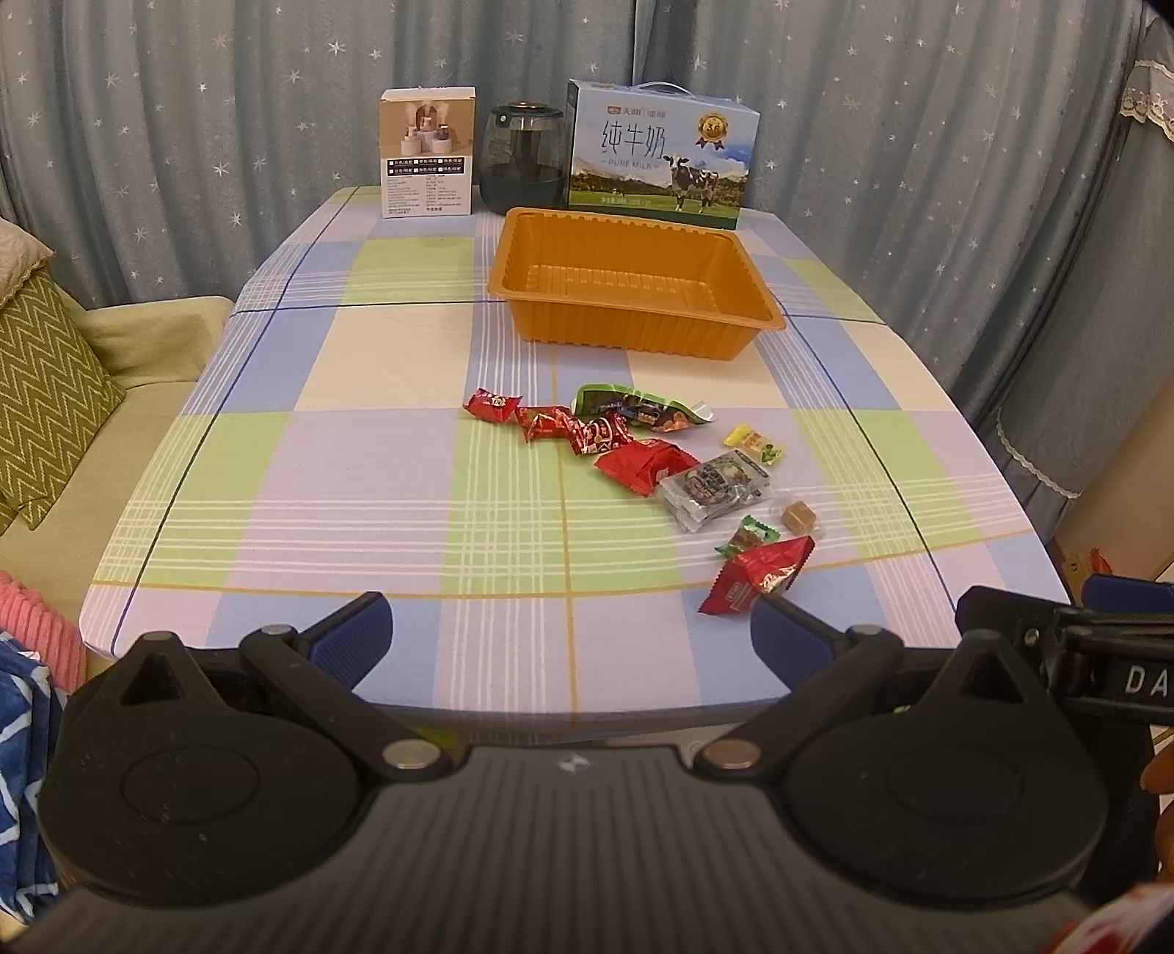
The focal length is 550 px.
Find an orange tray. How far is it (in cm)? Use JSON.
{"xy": [577, 276], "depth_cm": 61.0}
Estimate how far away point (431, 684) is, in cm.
27.8
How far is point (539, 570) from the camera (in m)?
0.340
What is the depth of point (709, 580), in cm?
34.5
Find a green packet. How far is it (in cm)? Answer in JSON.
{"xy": [654, 412], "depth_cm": 42.5}
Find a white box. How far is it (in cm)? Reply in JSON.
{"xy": [425, 127], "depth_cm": 63.3}
